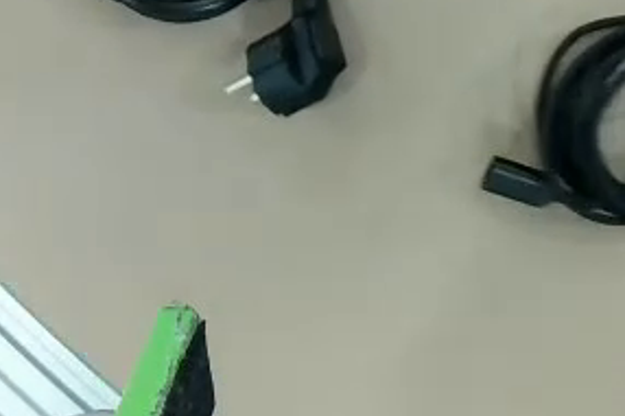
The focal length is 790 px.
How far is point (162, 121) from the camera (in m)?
0.36
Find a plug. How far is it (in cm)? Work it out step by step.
Pixel: (298, 62)
Edge pixels: (282, 28), (346, 65)
Span in pixels = sqrt((346 - 282)^2 + (65 - 28)^2) = 74 px
Real span ≈ 3.2 cm
Depth = focal length * real span / span in pixels = 790 * 3.2 / 74 = 34.2 cm
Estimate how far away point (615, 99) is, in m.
0.38
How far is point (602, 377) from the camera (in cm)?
39.0
